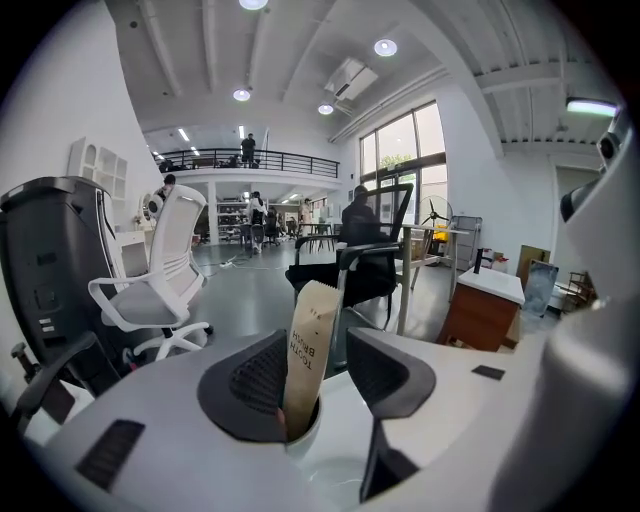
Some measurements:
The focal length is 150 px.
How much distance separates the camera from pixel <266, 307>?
Somewhere near 1302 millimeters.
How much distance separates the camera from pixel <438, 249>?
Somewhere near 2801 millimeters.
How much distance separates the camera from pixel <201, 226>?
Somewhere near 4996 millimeters.
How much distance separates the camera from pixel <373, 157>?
Somewhere near 4632 millimeters.
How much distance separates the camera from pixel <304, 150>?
Somewhere near 5325 millimeters.
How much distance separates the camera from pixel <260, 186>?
Somewhere near 5331 millimeters.
